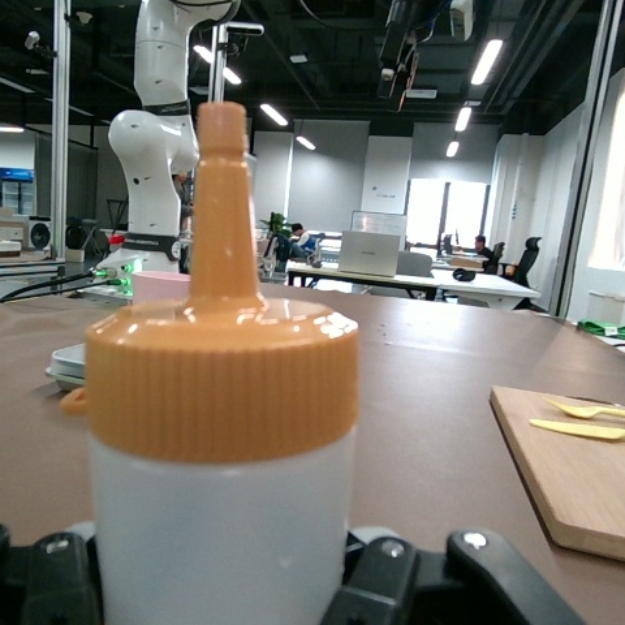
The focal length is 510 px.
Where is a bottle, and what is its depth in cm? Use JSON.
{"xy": [218, 397], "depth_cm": 8.1}
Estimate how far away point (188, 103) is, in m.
1.084
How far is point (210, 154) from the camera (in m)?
0.097
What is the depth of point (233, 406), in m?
0.081
